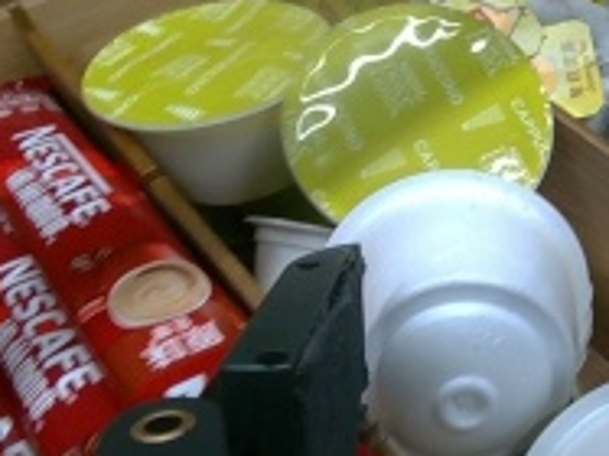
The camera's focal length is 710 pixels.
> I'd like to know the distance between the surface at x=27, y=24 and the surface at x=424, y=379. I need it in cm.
Approximately 13.3 centimetres.
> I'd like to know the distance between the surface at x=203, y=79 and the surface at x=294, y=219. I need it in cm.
Approximately 3.4 centimetres.
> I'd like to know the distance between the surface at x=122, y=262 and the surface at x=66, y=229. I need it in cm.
Approximately 1.5 centimetres.
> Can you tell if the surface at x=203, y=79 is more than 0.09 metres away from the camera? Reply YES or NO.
YES
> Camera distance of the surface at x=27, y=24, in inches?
It's roughly 7.2 inches from the lens.
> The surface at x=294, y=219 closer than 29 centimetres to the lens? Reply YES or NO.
YES
